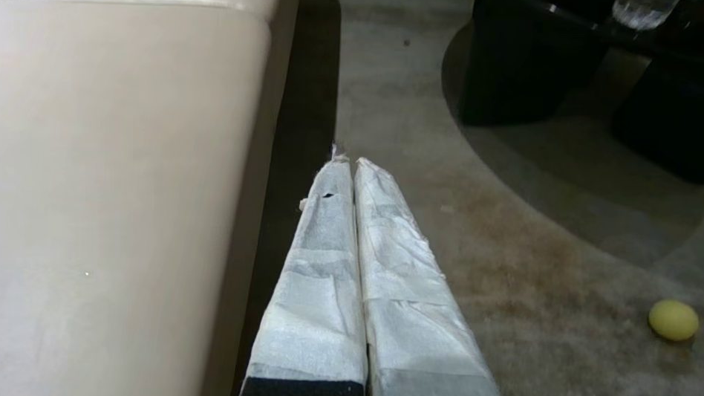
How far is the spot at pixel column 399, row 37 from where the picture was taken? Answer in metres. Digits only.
1.411
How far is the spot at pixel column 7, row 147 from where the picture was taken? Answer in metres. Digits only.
0.413
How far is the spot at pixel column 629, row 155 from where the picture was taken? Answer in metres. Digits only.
1.181
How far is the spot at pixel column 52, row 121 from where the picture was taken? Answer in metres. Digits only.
0.442
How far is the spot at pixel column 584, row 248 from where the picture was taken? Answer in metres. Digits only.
0.991
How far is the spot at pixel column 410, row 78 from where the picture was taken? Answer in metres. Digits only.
1.290
